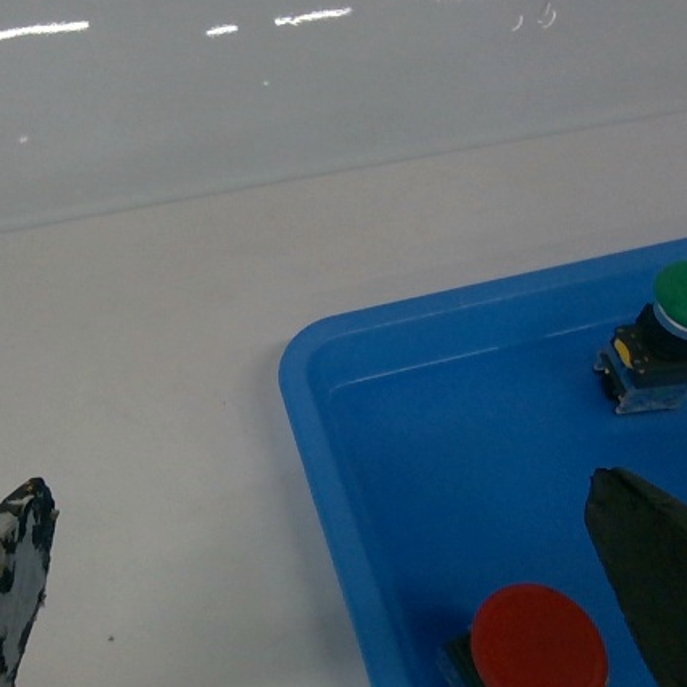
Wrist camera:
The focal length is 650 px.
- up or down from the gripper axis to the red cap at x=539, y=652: Down.
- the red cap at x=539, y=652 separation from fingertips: 12.7 centimeters.
